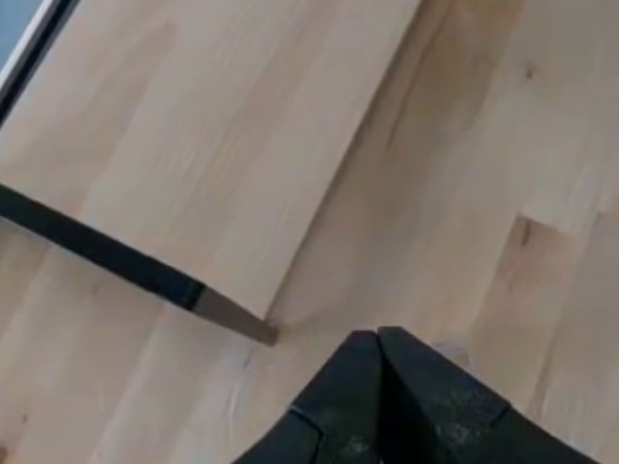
In this picture, how far from the camera is the surface at x=337, y=8? Use a full sentence.
Measured from the camera, the surface at x=337, y=8 is 38.5 centimeters away.
Need depth of the surface at x=572, y=270 from the camera. Use a full sentence.
In this image, the depth of the surface at x=572, y=270 is roughly 37.5 centimeters.
Work out how far the surface at x=242, y=291 is from the camera's viewpoint. Use a full sentence.
Along the camera's viewing axis, the surface at x=242, y=291 is 34.2 centimeters out.
What distance is there between the surface at x=242, y=291 and the surface at x=337, y=8? Use a full sentence.
A straight line from the surface at x=242, y=291 to the surface at x=337, y=8 would be 17.9 centimeters long.
i need the depth for the surface at x=612, y=179
Use a full sentence.
Relative to the camera, the surface at x=612, y=179 sits at a depth of 38.8 centimeters.
